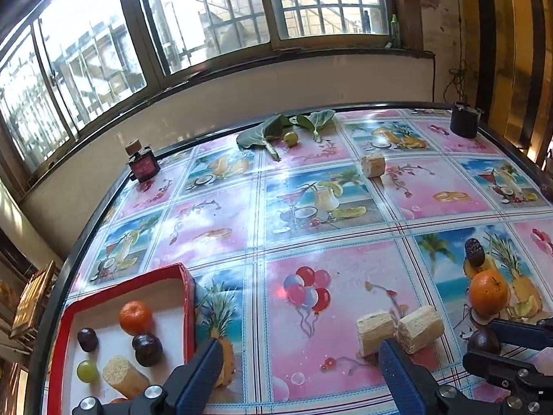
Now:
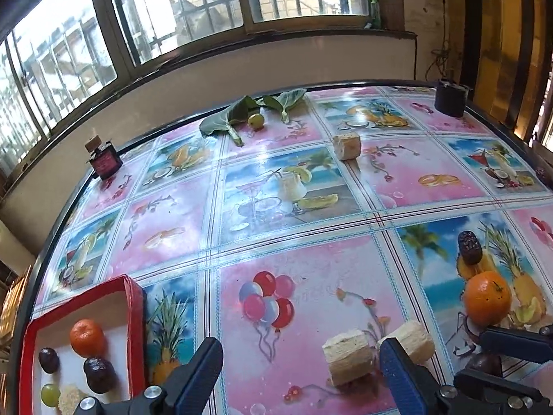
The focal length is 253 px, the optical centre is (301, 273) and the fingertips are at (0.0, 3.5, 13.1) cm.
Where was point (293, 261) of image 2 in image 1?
[329, 259]
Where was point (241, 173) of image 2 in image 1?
[280, 185]
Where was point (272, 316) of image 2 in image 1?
[312, 302]
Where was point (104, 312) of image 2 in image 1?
[153, 296]
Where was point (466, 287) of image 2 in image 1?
[470, 284]
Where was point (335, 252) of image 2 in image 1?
[363, 253]
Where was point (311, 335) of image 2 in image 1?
[344, 318]
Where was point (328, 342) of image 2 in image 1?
[360, 318]
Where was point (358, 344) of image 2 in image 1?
[384, 319]
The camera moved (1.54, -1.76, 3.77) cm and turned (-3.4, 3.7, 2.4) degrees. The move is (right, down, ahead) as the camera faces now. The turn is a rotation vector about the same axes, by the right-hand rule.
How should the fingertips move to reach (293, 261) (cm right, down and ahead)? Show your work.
Match in image 1: (329, 259)
Lens distortion: small
With the camera's turn undone = (329, 259) rotated by (3.4, -3.7, -2.4) degrees = (312, 243)
Shift in x = 312 − 293 = 19 px
Pixels from centre = 312 − 301 = 11 px
Depth = (focal length × move right − pixels from centre × move ahead) / shift = (253 × 1.54 − 11 × 3.77) / 19 = (389.62 − 41.47) / 19 = 348.15 / 19 = 18.3 cm
Right of the camera = (x − centre x) × depth / focal length = (293 − 301) × 18.3 / 253 = -0.6 cm
Down from the camera = (y − centre y) × depth / focal length = (261 − 273) × 18.3 / 253 = -0.9 cm
From the fingertips = (right, down, depth) − fingertips = (-0.6, -0.9, 18.3) − (0.0, 3.5, 13.1) = (-0.6, -4.4, 5.2) cm
If I closed now, would that point be between the fingertips? no
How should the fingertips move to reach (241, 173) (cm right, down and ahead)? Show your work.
Match in image 1: (280, 185)
Lens distortion: too large to triangulate
Depth by eye ≈ 26.1 cm
Right of the camera ≈ -6.7 cm
Down from the camera ≈ -11.1 cm
From the fingertips = (right, down, depth) − fingertips = (-6.7, -11.1, 26.1) − (0.0, 3.5, 13.1) = (-6.7, -14.6, 13.0) cm
If I closed now, would that point be between the fingertips? no
